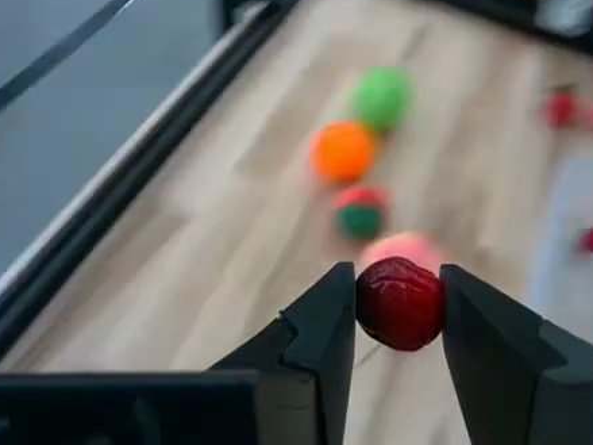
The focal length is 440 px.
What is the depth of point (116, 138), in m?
1.531
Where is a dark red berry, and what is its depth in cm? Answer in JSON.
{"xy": [399, 288], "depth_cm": 9.6}
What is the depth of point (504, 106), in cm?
47.2
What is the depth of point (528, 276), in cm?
35.9
